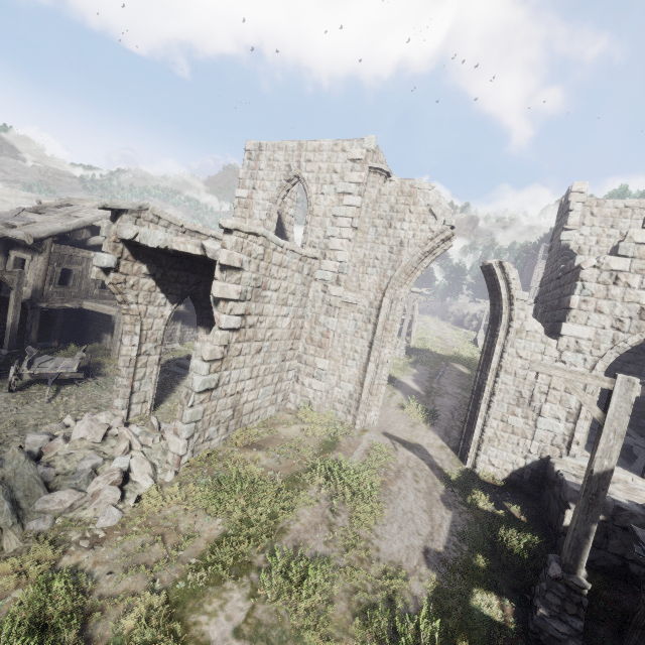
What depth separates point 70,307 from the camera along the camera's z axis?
17.0 meters

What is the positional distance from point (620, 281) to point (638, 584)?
739 cm

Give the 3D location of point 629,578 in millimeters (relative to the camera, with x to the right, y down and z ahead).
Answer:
(6865, 5738, 7215)

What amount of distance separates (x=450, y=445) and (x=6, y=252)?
21.8 m

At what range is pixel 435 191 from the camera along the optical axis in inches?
451

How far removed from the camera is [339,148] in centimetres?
1235

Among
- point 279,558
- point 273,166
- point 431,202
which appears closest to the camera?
point 279,558

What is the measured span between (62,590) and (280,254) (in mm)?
8725

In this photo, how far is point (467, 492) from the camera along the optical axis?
29.9 ft

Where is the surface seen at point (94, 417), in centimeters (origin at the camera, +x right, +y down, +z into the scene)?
(-650, 271, 919)

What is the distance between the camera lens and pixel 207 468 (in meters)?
8.73

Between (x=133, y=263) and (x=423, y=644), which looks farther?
(x=133, y=263)

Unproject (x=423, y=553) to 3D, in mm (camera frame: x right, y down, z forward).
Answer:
(2168, 4950, 6902)

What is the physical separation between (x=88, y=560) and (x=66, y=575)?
0.45 m

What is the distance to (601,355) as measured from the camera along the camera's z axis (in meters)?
9.31

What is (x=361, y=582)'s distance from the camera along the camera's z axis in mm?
6105

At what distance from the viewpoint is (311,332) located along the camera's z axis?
500 inches

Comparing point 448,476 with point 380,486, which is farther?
point 448,476

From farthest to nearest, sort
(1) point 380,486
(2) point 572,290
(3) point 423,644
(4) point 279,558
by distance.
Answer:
(2) point 572,290, (1) point 380,486, (4) point 279,558, (3) point 423,644

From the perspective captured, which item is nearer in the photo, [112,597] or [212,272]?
[112,597]

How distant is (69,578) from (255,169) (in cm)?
1401

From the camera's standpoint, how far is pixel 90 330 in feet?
66.6

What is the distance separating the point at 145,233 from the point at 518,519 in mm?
11994
